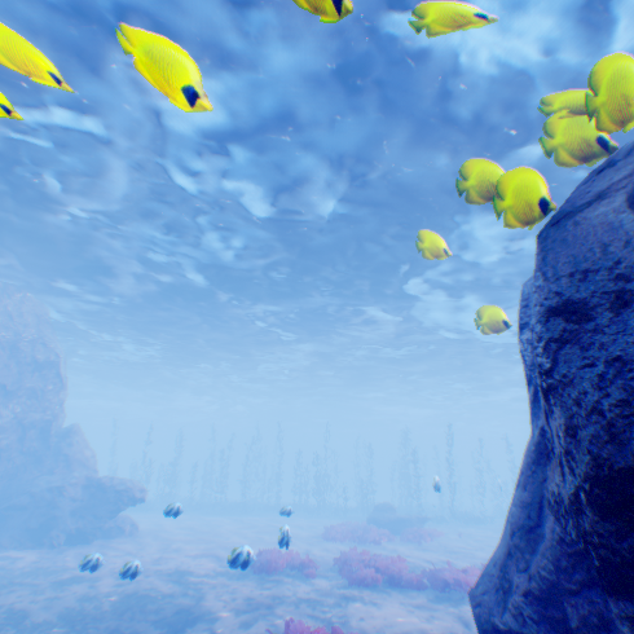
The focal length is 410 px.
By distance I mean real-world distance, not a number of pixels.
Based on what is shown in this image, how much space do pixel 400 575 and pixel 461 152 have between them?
13576 millimetres

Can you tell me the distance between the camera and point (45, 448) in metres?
22.2

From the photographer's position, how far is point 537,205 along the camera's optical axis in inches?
149

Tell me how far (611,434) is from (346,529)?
988 inches

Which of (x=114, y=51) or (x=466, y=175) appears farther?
(x=114, y=51)

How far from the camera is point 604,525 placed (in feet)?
8.86

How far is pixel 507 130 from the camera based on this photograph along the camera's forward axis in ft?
38.7

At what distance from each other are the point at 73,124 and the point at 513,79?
1190 centimetres

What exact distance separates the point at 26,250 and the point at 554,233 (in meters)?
21.9

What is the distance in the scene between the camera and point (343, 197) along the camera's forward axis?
14826 millimetres

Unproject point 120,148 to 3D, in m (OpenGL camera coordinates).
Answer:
(-5.96, 5.10, -13.05)

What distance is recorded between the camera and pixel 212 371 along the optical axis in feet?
134

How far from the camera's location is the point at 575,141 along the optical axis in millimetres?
3966

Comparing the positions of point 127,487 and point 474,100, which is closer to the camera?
point 474,100

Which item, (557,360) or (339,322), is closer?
(557,360)

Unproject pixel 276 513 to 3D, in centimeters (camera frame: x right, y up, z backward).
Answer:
(-358, -1752, -3600)

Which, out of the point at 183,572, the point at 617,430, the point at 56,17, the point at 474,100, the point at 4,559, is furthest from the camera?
the point at 4,559

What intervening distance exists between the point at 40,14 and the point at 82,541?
20387 mm

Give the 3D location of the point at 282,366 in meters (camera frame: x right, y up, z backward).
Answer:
(-3.11, -4.70, -38.05)

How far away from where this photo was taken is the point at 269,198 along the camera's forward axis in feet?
49.4

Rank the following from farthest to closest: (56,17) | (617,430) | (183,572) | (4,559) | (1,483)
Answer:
(1,483) > (4,559) > (183,572) > (56,17) > (617,430)

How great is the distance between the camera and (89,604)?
36.2 feet

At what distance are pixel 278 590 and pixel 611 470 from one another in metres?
12.5
